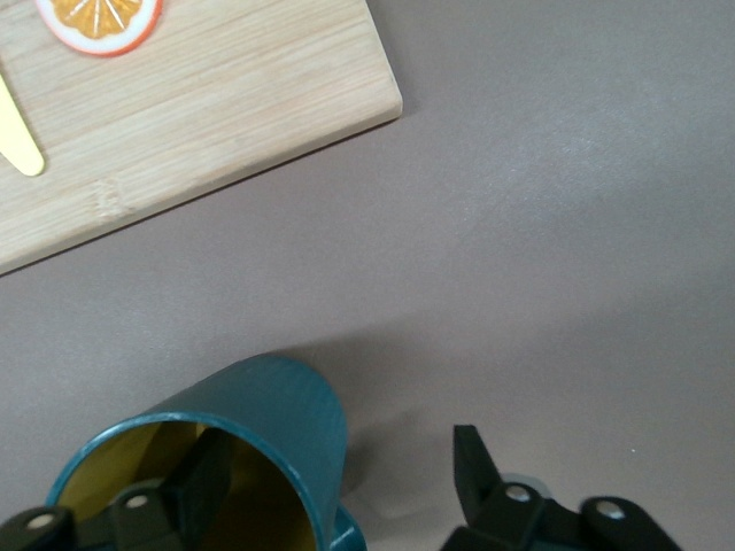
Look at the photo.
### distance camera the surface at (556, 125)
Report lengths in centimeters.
That's 20.9 cm.

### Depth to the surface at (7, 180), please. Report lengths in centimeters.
Maybe 20.2 cm.

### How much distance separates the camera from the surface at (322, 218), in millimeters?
214 mm or so.

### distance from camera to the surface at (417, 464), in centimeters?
Looks like 21.4 cm.

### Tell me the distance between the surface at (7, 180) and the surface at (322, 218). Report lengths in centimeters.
Roughly 14.5 cm.

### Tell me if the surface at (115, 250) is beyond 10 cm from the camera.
Yep.

